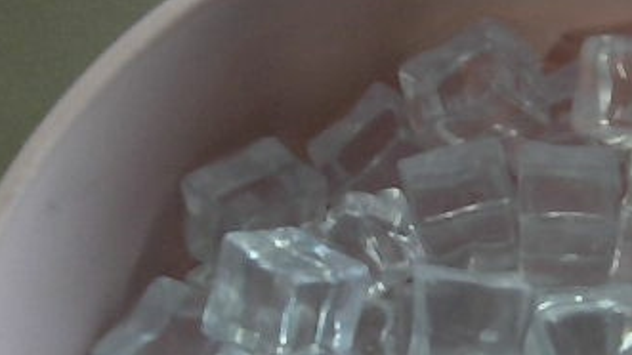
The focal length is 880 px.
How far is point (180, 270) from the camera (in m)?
0.189
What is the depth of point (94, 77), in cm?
13.7
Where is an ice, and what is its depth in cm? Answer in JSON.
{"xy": [258, 187], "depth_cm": 18.7}
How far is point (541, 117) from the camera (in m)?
0.186
